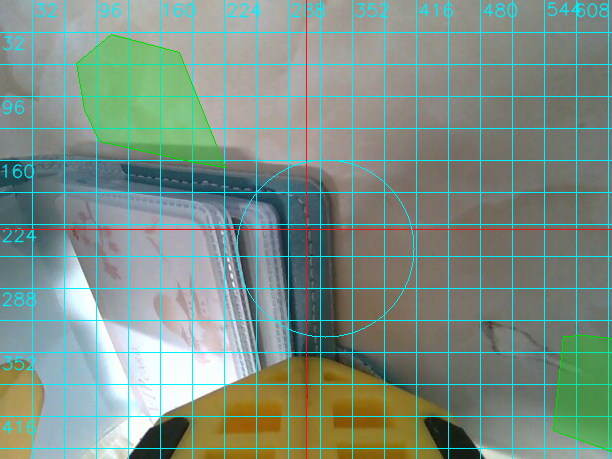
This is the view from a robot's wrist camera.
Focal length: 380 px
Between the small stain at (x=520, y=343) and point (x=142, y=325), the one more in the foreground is the small stain at (x=520, y=343).
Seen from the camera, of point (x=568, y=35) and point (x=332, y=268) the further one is point (x=332, y=268).
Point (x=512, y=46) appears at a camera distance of 5 centimeters.
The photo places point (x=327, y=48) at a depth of 6 centimeters.
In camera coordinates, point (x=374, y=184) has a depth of 7 centimeters.
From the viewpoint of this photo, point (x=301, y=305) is 8 centimeters away.
